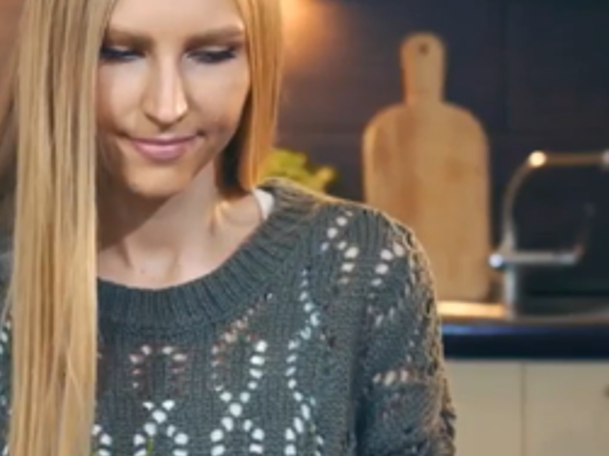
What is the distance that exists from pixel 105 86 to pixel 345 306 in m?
0.33

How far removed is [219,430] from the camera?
1.42m

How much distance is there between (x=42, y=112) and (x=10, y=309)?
0.19 m

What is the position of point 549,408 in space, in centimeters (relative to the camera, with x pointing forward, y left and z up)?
(249, -35, -26)

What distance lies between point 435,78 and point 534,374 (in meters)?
0.61

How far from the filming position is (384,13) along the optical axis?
301cm

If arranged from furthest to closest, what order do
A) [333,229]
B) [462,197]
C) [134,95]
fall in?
[462,197]
[333,229]
[134,95]

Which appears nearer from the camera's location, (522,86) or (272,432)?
(272,432)

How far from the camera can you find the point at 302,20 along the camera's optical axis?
299 centimetres

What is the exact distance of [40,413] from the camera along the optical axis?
1280mm

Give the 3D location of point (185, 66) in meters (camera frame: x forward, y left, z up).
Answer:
(1.28, 0.09, 0.12)

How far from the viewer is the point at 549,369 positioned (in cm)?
249

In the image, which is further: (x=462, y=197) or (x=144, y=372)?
(x=462, y=197)

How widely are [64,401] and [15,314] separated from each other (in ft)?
0.25

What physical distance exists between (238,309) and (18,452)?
0.89 ft

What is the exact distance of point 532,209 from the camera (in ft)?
10.00

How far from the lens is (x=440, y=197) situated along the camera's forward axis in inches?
112

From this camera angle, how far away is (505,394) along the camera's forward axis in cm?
248

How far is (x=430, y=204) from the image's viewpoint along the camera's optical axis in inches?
112

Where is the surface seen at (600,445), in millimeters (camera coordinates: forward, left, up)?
(2500, -424, -313)

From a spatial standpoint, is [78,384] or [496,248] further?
[496,248]

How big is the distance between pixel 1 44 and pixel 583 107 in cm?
103

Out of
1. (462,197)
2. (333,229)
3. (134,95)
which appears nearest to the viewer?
(134,95)
